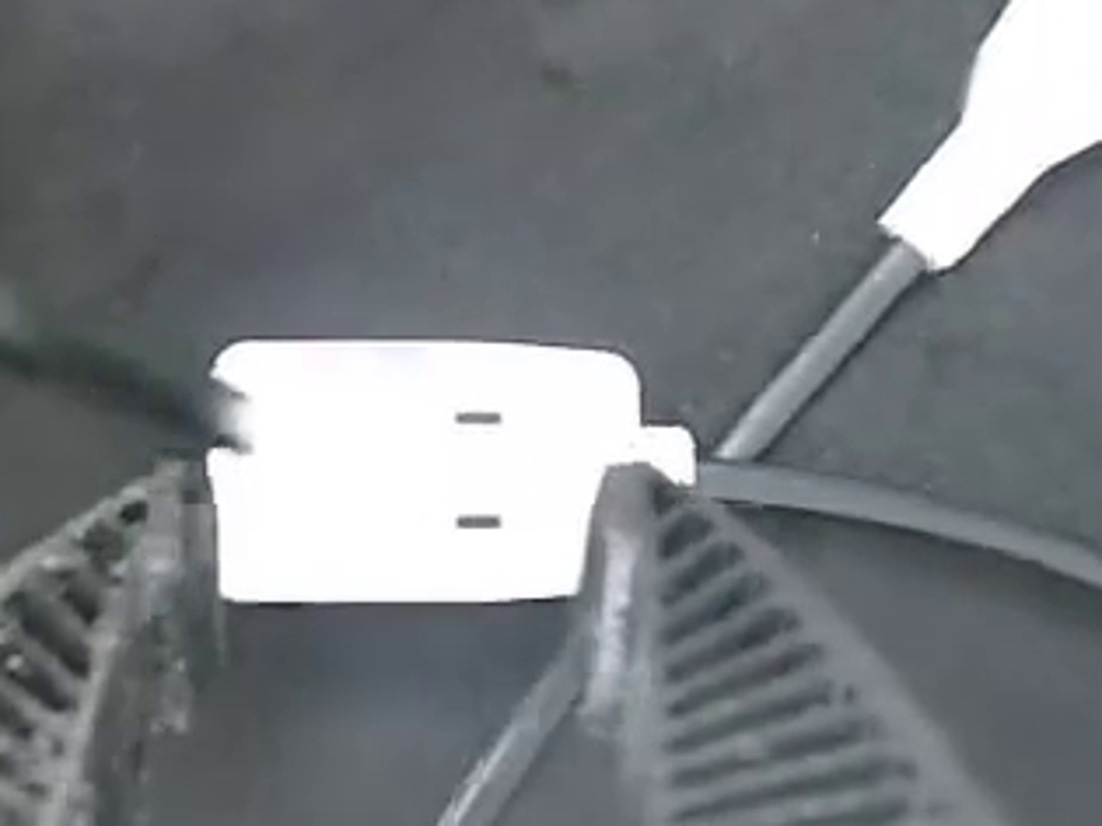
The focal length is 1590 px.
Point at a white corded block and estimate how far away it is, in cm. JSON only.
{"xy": [414, 474], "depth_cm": 16.4}
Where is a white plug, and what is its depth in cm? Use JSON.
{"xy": [1082, 54], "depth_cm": 19.4}
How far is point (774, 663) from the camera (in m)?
0.11
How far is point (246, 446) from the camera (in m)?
0.17
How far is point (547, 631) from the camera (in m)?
0.20
